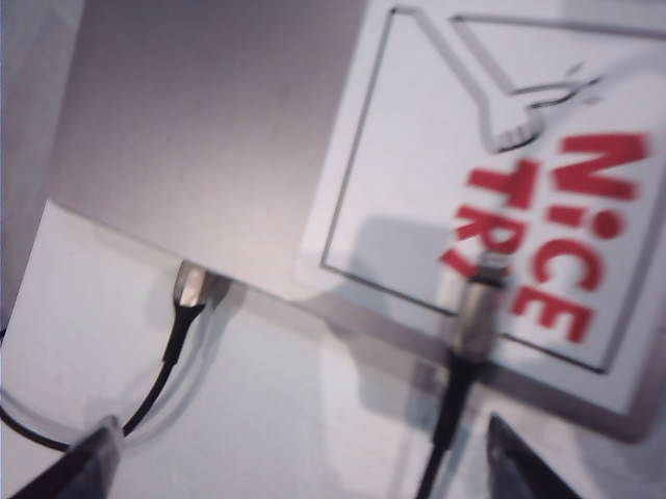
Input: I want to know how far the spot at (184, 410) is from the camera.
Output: It's about 19 cm away.
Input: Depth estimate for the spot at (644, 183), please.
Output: 10 cm from the camera.
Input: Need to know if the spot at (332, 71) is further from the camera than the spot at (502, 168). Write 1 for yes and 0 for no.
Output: 1
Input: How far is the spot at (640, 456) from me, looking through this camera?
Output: Roughly 12 cm.
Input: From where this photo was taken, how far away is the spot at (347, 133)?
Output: Close to 14 cm.
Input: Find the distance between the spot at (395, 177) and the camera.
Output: About 13 cm from the camera.
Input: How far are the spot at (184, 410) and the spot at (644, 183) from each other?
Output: Around 17 cm, point to point.
